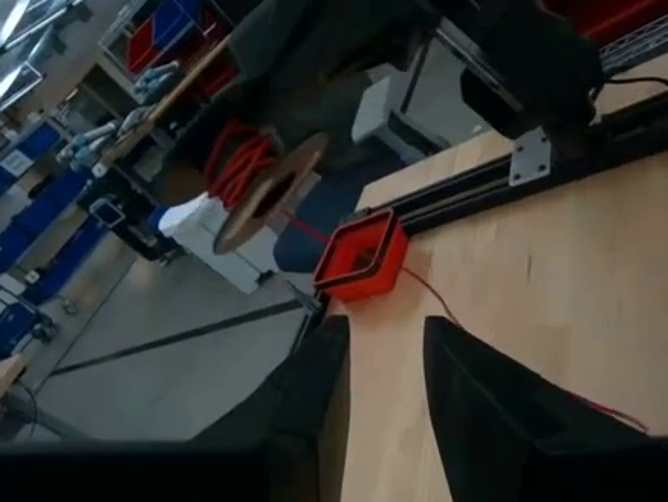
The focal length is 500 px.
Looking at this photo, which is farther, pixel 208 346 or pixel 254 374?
pixel 208 346

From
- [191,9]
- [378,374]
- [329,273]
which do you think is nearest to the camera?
[378,374]

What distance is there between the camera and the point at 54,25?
5.332 meters

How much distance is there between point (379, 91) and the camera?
1.285m

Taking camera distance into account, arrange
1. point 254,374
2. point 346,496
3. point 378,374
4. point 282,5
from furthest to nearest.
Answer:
point 254,374 → point 378,374 → point 346,496 → point 282,5

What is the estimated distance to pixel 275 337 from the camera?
2.338 metres

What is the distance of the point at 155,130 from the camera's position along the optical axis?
3.465m

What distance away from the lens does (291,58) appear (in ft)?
0.649

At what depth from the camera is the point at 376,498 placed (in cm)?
44.0

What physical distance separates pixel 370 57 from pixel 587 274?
0.340 m

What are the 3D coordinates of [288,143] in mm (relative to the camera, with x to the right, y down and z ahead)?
(-19, -44, 204)

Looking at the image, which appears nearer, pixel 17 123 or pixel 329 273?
pixel 329 273

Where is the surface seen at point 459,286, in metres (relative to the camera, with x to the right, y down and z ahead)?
(0.143, 0.041, 0.558)

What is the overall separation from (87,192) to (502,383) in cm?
427.3

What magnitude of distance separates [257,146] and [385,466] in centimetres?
36.4

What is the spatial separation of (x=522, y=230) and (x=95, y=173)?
3800mm

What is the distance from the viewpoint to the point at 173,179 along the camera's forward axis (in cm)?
20.1

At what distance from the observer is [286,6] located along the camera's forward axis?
19.4 centimetres

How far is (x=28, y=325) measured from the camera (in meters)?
4.696

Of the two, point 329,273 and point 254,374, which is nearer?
point 329,273

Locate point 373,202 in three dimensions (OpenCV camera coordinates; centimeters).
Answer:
(6.8, -8.1, 83.5)

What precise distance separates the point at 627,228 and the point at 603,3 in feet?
4.987

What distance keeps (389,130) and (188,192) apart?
116.9 centimetres
